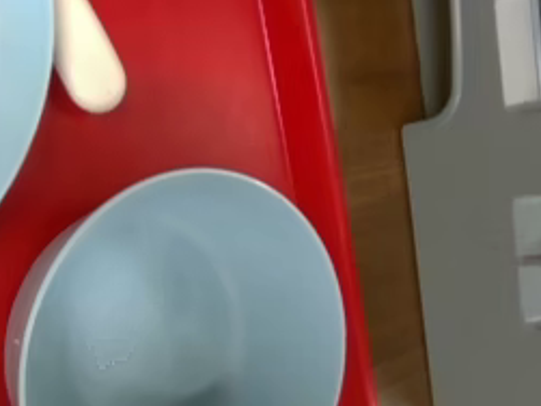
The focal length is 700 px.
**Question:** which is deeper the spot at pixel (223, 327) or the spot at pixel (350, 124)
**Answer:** The spot at pixel (350, 124)

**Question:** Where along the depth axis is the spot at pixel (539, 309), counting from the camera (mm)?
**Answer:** 314 mm

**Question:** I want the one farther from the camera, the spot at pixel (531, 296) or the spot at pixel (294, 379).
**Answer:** The spot at pixel (531, 296)

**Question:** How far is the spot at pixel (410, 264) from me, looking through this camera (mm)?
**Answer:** 349 mm

